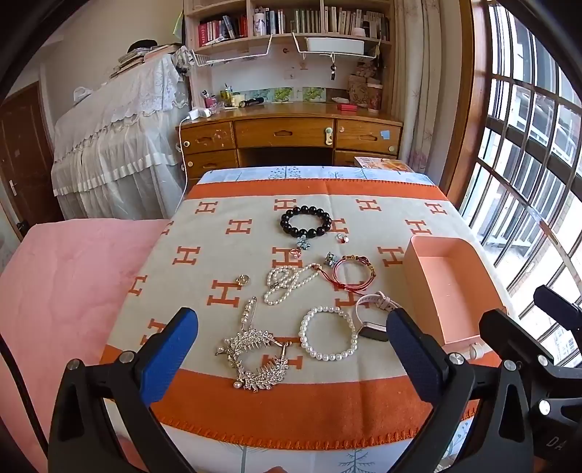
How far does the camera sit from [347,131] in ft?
3.11

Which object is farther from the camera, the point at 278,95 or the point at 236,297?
the point at 278,95

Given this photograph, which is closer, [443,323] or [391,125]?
[443,323]

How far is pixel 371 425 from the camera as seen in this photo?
16.4cm

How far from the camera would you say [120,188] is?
1.13 meters

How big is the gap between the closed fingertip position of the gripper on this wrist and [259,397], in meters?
0.15

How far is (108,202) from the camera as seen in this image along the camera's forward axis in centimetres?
116.8

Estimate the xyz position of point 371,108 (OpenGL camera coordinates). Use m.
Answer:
(0.459, 0.775, -1.027)

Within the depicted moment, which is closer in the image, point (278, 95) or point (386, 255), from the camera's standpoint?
point (386, 255)

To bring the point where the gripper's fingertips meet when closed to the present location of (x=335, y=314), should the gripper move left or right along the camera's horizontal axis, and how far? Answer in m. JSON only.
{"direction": "right", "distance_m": 0.058}

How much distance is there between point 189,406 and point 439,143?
1209 mm

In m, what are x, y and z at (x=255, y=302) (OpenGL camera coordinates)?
(-0.045, -0.074, -0.288)

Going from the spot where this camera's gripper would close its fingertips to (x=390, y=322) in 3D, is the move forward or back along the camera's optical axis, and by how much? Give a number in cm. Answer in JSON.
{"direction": "back", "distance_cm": 2.7}

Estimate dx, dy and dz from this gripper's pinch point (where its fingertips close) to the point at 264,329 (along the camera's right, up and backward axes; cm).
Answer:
(-3.1, -6.7, -13.0)

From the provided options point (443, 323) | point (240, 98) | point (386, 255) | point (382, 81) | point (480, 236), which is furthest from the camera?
point (240, 98)

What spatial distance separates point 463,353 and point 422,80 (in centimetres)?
109.0

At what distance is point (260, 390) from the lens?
0.669ft

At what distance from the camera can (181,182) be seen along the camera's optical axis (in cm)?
124.6

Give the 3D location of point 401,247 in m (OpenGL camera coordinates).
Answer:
(0.191, -0.002, -0.350)

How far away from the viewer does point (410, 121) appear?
0.84m

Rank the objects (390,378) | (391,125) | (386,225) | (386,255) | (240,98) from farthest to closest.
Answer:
1. (240,98)
2. (391,125)
3. (386,225)
4. (386,255)
5. (390,378)

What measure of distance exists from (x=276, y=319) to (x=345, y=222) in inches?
8.87

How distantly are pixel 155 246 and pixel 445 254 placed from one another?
0.53 metres

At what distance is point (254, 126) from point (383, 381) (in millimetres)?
1114

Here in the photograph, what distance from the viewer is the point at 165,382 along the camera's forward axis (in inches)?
2.66

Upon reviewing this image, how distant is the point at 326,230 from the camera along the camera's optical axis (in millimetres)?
384

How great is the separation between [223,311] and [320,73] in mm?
1537
